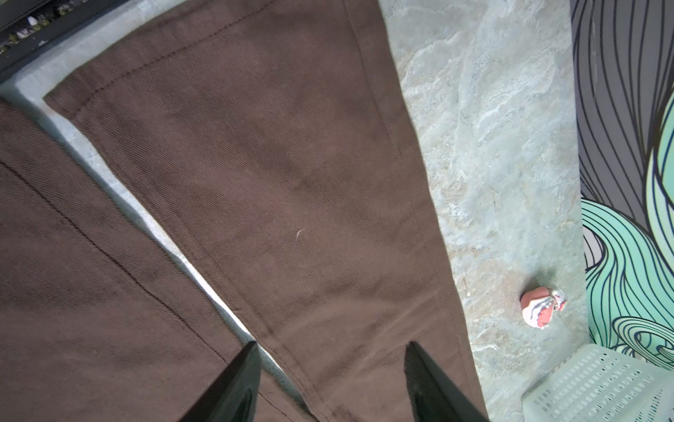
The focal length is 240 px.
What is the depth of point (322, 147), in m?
0.20
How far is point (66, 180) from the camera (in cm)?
15.2
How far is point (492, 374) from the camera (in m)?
0.40
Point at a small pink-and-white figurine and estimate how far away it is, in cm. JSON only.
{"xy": [541, 301], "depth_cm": 32.6}
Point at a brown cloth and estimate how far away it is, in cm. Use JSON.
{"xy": [239, 110], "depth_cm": 17.2}
